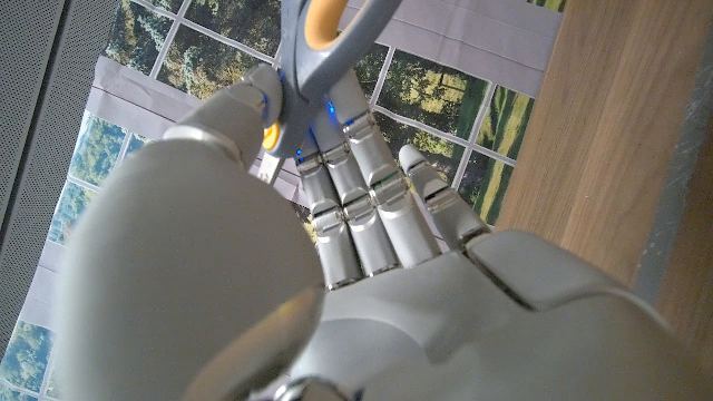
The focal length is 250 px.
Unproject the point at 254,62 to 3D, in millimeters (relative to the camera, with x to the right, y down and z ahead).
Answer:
(-186, -254, 479)

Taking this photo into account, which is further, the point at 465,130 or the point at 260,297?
the point at 465,130

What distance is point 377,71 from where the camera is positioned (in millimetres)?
490

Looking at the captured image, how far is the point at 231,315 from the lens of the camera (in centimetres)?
3.7

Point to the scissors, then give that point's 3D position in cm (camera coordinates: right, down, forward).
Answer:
[323,45], at (-1.0, -5.2, 8.7)

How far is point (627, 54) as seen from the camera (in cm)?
28.2

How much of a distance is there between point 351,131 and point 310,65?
29 mm

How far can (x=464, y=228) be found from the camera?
0.344 feet

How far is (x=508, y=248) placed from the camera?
70mm

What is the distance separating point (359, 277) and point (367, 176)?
4.2cm

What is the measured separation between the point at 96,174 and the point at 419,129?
0.609 m

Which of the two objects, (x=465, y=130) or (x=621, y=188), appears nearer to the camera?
(x=621, y=188)

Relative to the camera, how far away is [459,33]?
18.70 inches

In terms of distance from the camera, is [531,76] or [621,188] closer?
[621,188]

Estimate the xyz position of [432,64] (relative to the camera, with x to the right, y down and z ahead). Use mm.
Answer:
(157, -251, 477)

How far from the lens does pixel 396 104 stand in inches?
19.12

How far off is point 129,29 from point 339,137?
0.606 metres

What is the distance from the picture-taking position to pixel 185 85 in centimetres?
47.1
